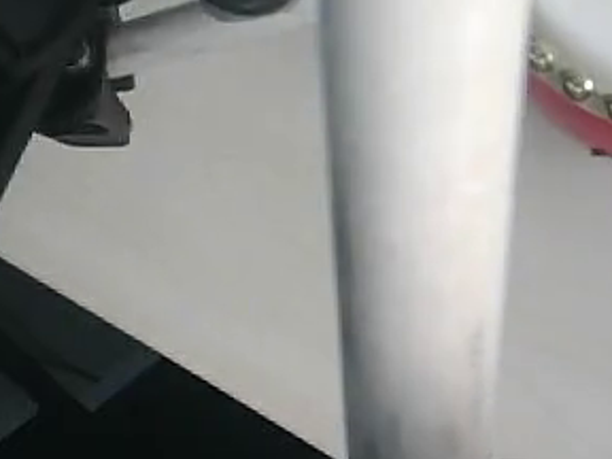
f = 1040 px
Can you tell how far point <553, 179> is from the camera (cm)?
33.3 cm
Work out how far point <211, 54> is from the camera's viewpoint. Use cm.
38.0 cm
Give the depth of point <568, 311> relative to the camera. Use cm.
33.2 cm
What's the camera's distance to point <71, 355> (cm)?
41.1 cm
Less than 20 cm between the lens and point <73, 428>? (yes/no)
no
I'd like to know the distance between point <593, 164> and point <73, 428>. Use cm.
22.3 cm
